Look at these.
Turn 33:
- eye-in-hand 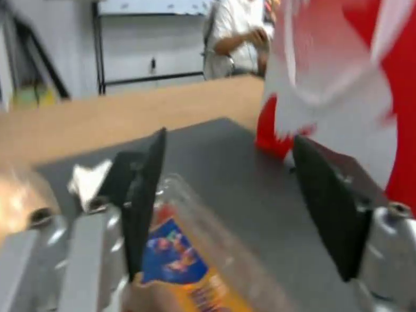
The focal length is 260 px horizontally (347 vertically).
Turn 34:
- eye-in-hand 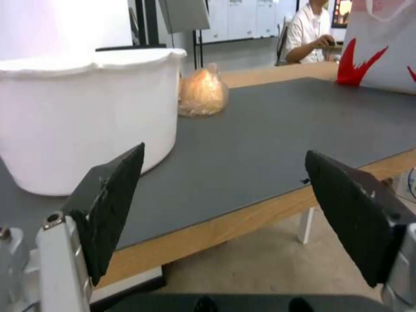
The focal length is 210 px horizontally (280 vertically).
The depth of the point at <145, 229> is 6.8 inches.
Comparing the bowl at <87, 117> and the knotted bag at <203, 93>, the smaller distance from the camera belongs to the bowl.
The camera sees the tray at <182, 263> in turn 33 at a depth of 8.4 inches.
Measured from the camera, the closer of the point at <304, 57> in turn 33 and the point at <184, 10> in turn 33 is the point at <304, 57> in turn 33.
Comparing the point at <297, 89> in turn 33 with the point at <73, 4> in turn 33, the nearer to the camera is the point at <297, 89> in turn 33.
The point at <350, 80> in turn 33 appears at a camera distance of 10.9 inches.
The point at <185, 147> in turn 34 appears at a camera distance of 11.3 inches.
